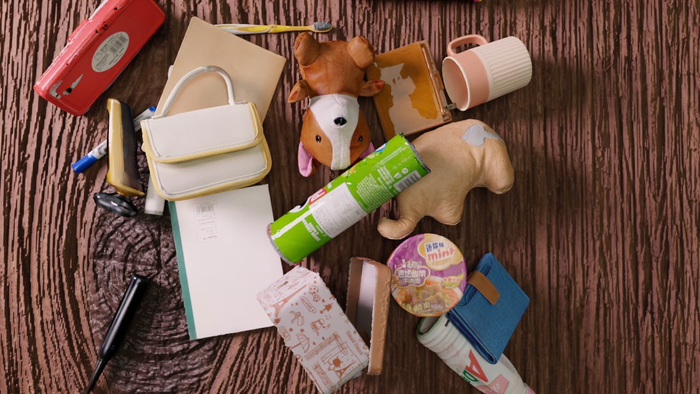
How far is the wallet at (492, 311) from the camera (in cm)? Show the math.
Opposite edges: (487, 253), (494, 363)
Actual size across the line of sight ~ 16.2 cm
Apparent size = sqrt((494 - 487)**2 + (363 - 253)**2) = 110 px
Focal length ~ 500 px
Depth = focal length * actual size / apparent size = 500 * 16.2 / 110 = 73.6 cm
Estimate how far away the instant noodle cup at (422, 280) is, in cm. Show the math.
Opposite edges: (426, 233), (426, 316)
Actual size across the line of sight ~ 12.0 cm
Apparent size = 316 - 233 = 83 px
Depth = focal length * actual size / apparent size = 500 * 12.0 / 83 = 72.3 cm
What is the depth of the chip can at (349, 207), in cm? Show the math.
Opposite edges: (275, 249), (416, 151)
Actual size across the line of sight ~ 23.9 cm
Apparent size = sqrt((416 - 275)**2 + (249 - 151)**2) = 172 px
Depth = focal length * actual size / apparent size = 500 * 23.9 / 172 = 69.5 cm
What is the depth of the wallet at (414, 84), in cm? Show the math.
Opposite edges: (395, 48), (420, 131)
Actual size across the line of sight ~ 13.1 cm
Apparent size = sqrt((420 - 395)**2 + (131 - 48)**2) = 87 px
Depth = focal length * actual size / apparent size = 500 * 13.1 / 87 = 75.3 cm
